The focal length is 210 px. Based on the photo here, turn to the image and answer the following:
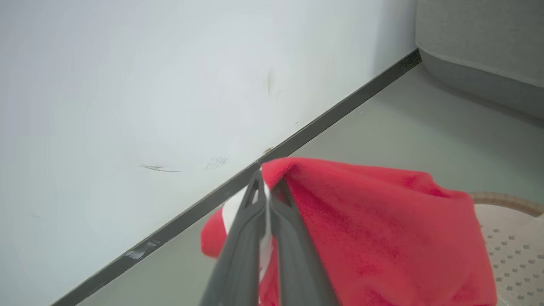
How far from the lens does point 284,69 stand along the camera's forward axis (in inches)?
14.41

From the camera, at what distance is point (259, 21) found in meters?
0.303

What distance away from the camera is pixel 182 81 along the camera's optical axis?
0.997ft

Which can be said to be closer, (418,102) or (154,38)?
(154,38)

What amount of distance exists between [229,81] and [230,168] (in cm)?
18.6

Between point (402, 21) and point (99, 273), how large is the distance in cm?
85.5

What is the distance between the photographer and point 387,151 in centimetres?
40.9

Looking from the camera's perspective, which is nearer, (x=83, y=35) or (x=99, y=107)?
(x=83, y=35)

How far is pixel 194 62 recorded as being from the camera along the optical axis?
0.970 ft

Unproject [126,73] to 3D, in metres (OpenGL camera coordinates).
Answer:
(-0.194, 0.100, -0.267)

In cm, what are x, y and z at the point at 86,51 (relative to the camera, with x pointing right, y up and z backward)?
(-22.4, 11.8, -23.5)

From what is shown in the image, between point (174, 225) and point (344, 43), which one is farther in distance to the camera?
point (174, 225)

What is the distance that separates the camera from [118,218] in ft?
1.270

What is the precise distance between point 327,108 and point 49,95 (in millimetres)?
466

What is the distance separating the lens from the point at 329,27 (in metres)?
0.358

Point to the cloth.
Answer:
(374, 220)

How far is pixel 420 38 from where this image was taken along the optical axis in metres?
0.369

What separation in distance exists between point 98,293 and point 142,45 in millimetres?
557
